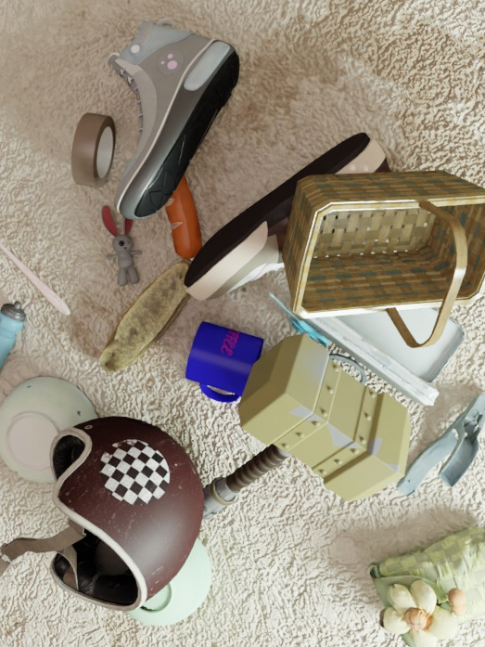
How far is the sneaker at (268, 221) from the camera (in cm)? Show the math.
Opposite edges: (188, 295), (383, 148)
Physical size parallel to the image plane ≈ 30.6 cm
Size in the image = √((383 − 188)² + (295 − 148)²) = 244 px
Focal length ≈ 850 px
Distance = focal length × physical size ÷ size in the image = 850 × 30.6 ÷ 244 = 106.6 cm
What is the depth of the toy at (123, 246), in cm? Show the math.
Opposite edges: (108, 206), (120, 286)
Physical size parallel to the image plane ≈ 10.9 cm
Size in the image = √((120 − 108)² + (286 − 206)²) = 81 px
Distance = focal length × physical size ÷ size in the image = 850 × 10.9 ÷ 81 = 114.4 cm
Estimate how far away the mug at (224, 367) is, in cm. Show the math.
Opposite edges: (232, 329), (211, 399)
Physical size parallel to the image plane ≈ 9.7 cm
Size in the image = √((232 − 211)² + (399 − 329)²) = 73 px
Distance = focal length × physical size ÷ size in the image = 850 × 9.7 ÷ 73 = 112.9 cm
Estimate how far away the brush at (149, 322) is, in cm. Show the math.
Opposite edges: (189, 261), (100, 364)
Physical size parallel to the image plane ≈ 18.4 cm
Size in the image = √((189 − 100)² + (364 − 261)²) = 136 px
Distance = focal length × physical size ÷ size in the image = 850 × 18.4 ÷ 136 = 115.0 cm
